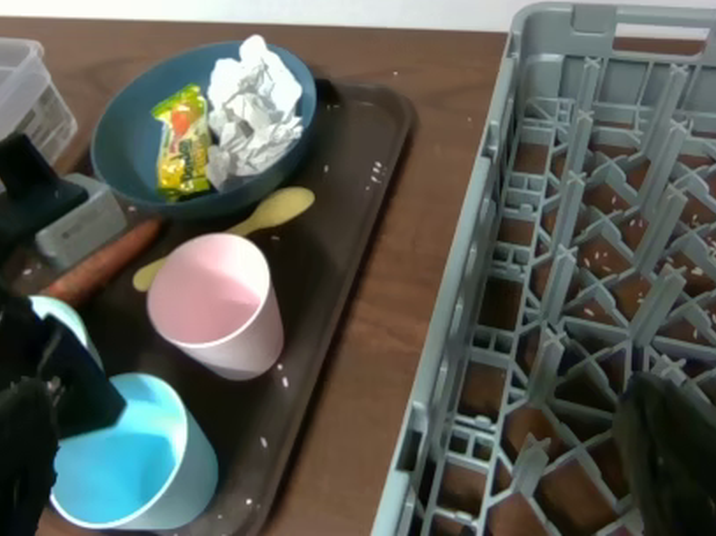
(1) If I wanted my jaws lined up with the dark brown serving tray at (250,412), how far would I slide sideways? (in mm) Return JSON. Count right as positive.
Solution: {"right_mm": -51}
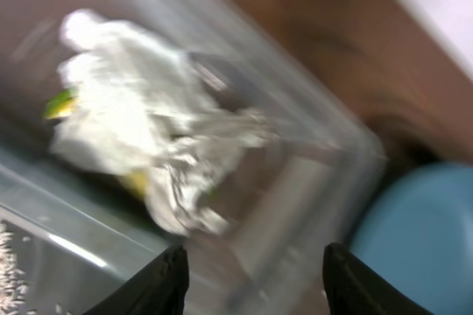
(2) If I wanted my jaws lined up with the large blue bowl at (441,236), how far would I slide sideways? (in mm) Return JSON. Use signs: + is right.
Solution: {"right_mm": 205}
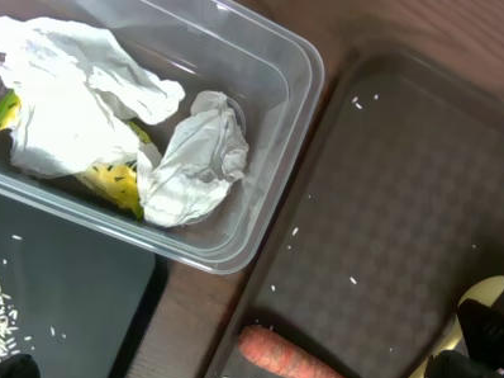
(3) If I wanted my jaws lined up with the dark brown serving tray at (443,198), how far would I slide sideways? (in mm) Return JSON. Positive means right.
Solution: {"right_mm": 174}
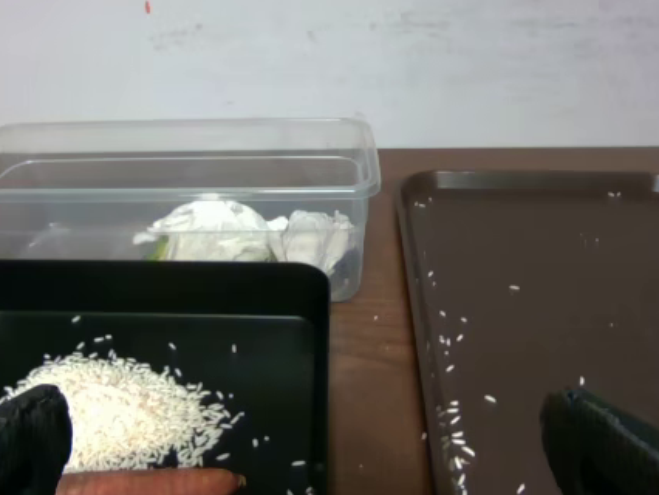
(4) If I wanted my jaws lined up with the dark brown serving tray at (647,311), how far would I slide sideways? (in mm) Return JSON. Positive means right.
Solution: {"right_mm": 240}
